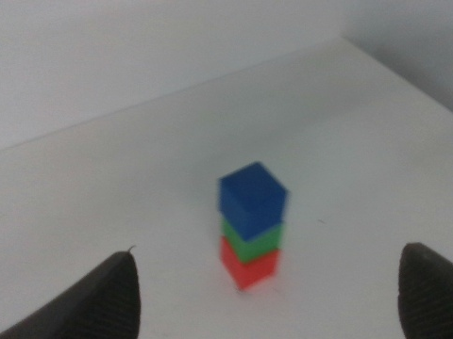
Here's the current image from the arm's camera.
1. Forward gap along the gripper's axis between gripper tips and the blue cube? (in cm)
26.5
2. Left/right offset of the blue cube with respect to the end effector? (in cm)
left 0.5
